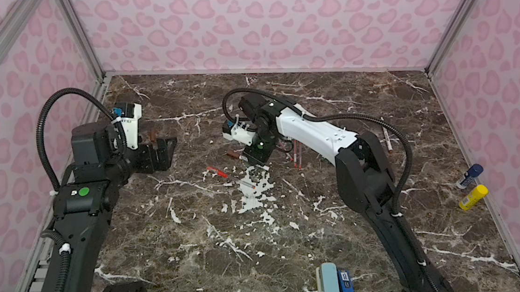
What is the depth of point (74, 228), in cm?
49.3
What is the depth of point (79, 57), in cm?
116.4
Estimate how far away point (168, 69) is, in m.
1.266
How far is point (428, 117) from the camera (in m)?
1.101
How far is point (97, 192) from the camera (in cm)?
53.6
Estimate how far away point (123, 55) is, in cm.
121.8
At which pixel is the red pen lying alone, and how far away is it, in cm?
(210, 168), 98.5 cm
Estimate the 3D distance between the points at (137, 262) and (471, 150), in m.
1.008
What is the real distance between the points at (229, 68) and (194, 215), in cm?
55.7
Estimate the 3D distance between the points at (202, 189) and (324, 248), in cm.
35.0
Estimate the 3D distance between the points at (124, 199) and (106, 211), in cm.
41.4
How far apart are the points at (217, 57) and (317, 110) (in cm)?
39.3
